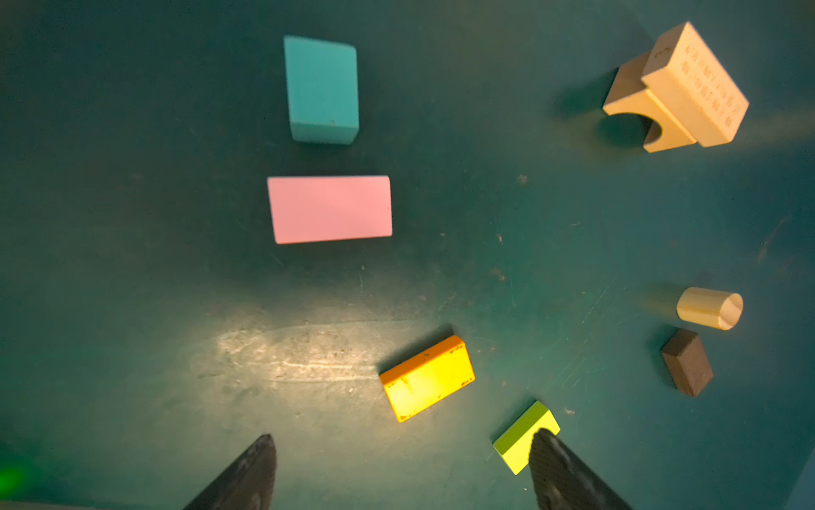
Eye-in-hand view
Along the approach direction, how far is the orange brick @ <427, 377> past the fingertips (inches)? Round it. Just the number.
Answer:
3
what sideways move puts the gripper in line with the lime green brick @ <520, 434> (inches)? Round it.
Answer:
4 to the right
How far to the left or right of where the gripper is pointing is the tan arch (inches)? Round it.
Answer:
6 to the right
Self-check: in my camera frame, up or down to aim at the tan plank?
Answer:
up
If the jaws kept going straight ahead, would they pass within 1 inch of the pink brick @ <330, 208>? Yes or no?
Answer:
no
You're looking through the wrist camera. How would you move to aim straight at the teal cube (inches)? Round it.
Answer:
1 to the left, 4 up
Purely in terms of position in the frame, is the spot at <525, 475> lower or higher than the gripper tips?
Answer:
lower
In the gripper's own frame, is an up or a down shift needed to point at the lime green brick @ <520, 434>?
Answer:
down
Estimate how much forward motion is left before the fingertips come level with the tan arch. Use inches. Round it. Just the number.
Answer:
6
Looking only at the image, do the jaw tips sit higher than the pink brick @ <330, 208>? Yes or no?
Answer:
no
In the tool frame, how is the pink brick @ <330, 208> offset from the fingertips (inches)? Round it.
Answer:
1 to the left, 2 up, 3 forward
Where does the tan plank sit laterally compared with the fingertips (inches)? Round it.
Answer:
7 to the right
